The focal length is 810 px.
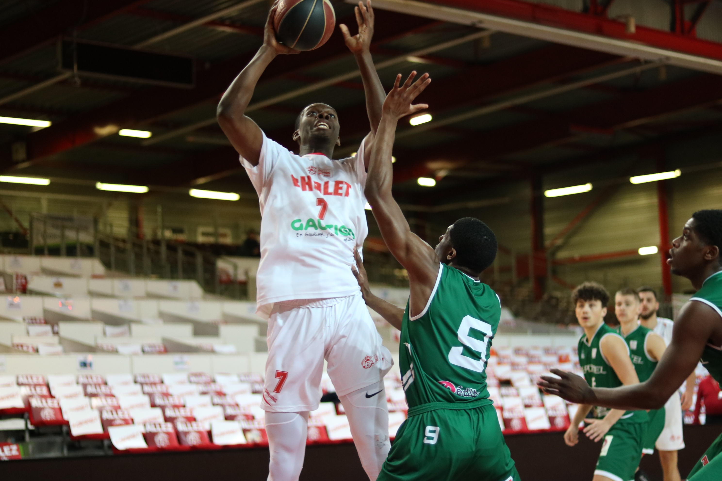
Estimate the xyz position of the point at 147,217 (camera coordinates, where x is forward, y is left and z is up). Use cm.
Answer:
(2284, 603, 65)

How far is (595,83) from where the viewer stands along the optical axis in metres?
17.5

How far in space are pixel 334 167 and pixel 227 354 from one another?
6.83 metres

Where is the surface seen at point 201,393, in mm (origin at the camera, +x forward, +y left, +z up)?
(9039, 1784, -1716)

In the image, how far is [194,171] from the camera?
71.2 ft

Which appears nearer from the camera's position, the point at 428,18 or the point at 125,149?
the point at 428,18

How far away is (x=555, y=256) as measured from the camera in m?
24.8

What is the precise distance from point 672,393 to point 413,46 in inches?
485

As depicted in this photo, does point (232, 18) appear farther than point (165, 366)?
Yes

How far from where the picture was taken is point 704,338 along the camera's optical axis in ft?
9.70

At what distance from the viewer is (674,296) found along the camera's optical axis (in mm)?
16969

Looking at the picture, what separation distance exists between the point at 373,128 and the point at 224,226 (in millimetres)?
17760

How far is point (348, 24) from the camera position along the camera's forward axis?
12.8 meters

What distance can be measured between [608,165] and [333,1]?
45.3ft

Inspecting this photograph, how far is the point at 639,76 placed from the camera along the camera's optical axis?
1703 cm

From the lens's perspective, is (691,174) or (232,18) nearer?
(232,18)

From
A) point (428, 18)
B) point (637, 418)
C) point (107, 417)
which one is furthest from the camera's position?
point (428, 18)

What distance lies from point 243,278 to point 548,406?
8.60 meters

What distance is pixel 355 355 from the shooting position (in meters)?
3.67

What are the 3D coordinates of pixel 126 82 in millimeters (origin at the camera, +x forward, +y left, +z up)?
(15844, 4597, 3094)

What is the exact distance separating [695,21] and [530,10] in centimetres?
373

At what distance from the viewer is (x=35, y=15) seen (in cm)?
1216

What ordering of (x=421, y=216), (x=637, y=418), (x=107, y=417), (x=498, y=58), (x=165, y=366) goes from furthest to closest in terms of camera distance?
1. (x=421, y=216)
2. (x=498, y=58)
3. (x=165, y=366)
4. (x=107, y=417)
5. (x=637, y=418)
